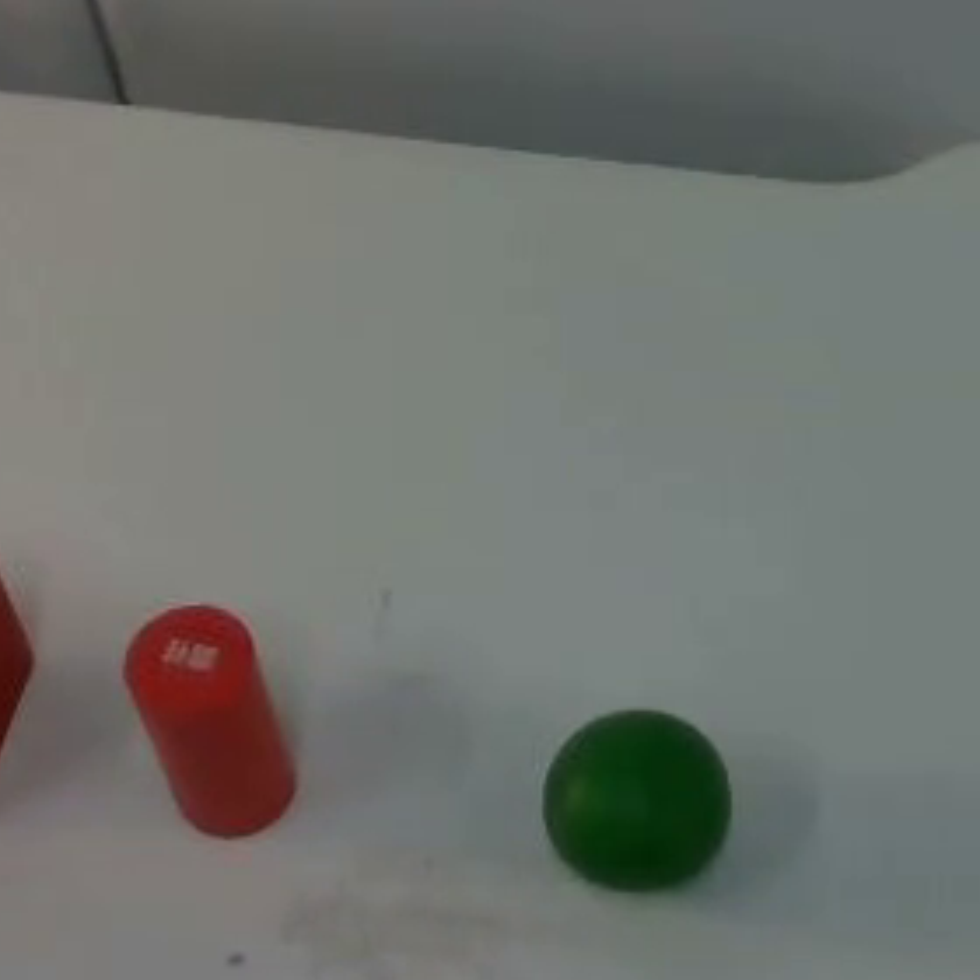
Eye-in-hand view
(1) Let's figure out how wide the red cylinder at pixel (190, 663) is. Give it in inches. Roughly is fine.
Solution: About 1 inch across.
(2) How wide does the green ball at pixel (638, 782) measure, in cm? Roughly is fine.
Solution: Around 4 centimeters, I'd say.
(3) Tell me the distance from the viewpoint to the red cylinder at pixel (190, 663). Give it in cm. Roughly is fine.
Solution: About 48 centimeters from the camera.
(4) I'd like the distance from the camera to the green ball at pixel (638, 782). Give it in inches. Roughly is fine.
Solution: 19 inches, roughly.
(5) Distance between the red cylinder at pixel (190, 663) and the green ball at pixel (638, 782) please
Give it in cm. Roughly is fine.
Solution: I'd say 10 centimeters.
